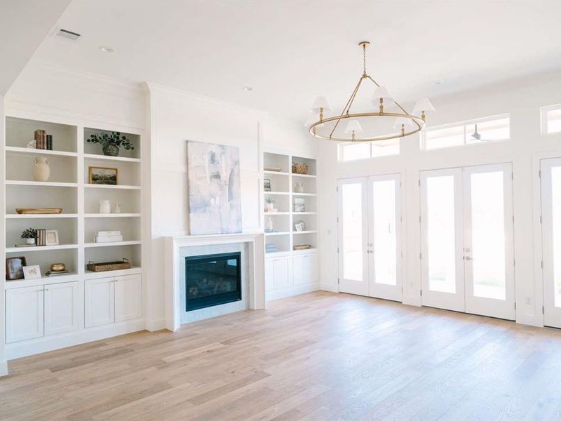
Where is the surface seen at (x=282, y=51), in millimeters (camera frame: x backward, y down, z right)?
(-4219, -1758, 19)

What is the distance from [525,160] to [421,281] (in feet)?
7.85

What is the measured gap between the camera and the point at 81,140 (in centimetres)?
476

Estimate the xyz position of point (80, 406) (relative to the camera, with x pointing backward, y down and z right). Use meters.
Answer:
(-3.09, 1.59, -1.62)

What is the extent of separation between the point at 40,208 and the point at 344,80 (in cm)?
416

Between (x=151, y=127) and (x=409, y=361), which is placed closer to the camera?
(x=409, y=361)

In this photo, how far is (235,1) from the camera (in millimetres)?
3216

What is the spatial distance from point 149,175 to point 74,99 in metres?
1.27

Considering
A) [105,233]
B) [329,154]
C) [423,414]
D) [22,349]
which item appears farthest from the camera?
[329,154]

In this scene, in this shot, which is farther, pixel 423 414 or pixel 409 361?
pixel 409 361

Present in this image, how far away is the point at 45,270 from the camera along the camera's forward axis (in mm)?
4712

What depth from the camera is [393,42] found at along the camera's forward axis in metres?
4.01

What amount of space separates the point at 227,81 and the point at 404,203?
11.6ft

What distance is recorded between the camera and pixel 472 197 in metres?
5.79

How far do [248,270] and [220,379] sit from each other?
2827mm

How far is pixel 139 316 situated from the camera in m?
5.20

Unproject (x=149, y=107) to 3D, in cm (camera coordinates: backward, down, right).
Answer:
(-526, -142, -181)

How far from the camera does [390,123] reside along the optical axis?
6813mm

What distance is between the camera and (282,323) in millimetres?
5422

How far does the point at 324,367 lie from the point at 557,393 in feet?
6.56

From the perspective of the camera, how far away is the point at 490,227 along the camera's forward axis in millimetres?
5615

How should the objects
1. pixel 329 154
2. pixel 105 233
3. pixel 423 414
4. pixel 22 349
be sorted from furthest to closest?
pixel 329 154
pixel 105 233
pixel 22 349
pixel 423 414

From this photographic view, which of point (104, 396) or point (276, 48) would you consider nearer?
point (104, 396)
